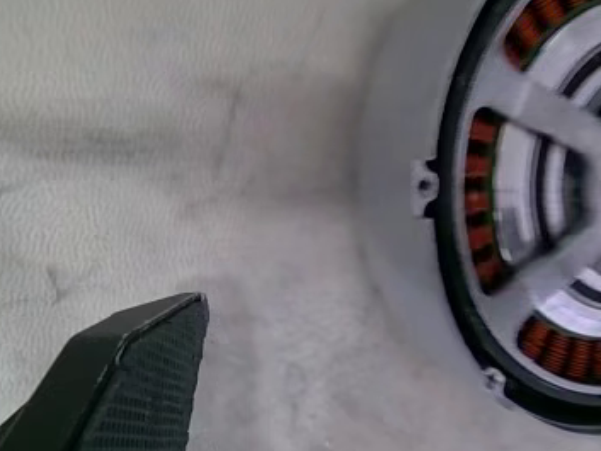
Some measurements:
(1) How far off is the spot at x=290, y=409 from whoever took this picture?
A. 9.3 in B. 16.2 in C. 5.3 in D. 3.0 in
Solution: C
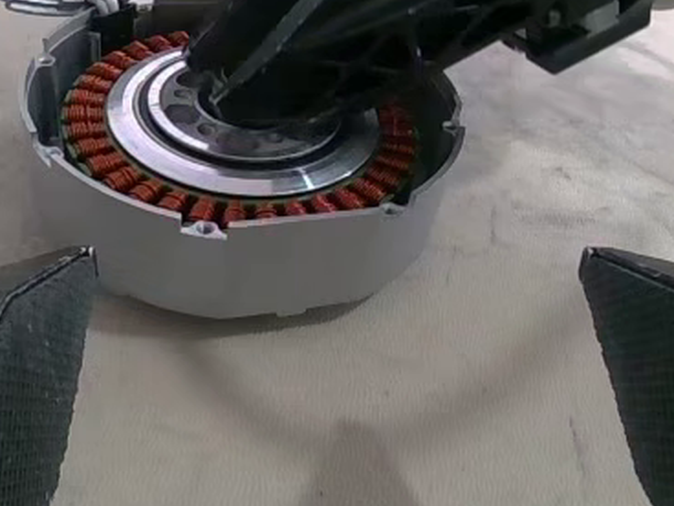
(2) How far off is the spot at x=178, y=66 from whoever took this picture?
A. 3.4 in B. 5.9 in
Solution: B
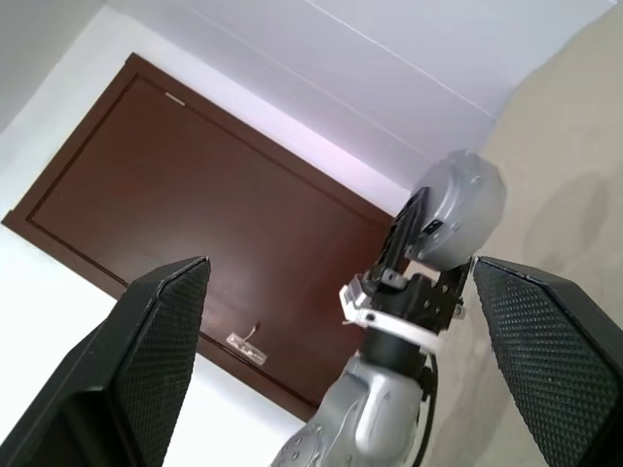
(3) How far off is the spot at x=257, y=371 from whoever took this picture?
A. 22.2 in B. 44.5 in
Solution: B
